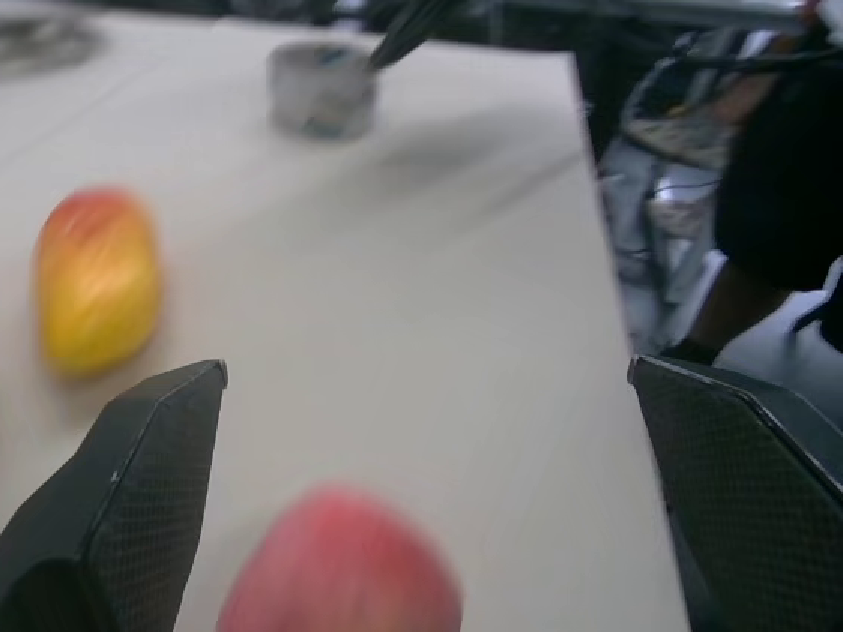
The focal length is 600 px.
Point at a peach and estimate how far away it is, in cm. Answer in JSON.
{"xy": [340, 605], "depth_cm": 13.1}
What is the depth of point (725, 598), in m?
0.075
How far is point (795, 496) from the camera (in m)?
0.065
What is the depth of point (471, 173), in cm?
40.9
